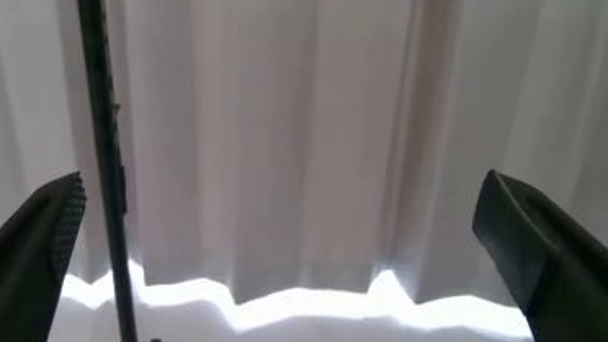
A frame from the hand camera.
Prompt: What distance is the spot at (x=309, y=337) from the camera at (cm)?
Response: 110.8 cm

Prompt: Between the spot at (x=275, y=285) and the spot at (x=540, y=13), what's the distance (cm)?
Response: 72.9 cm

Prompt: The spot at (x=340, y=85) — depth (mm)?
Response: 1018 mm

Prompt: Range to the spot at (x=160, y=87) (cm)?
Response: 100.7 cm

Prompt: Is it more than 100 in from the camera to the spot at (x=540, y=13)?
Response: No

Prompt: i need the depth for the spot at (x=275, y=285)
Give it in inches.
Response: 46.3 in

